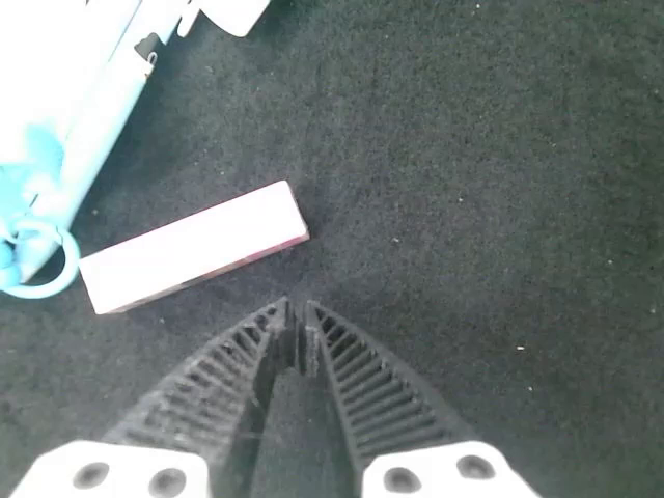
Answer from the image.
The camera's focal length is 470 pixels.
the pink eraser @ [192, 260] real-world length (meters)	0.07
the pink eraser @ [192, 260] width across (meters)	0.02
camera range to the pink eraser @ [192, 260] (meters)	0.14
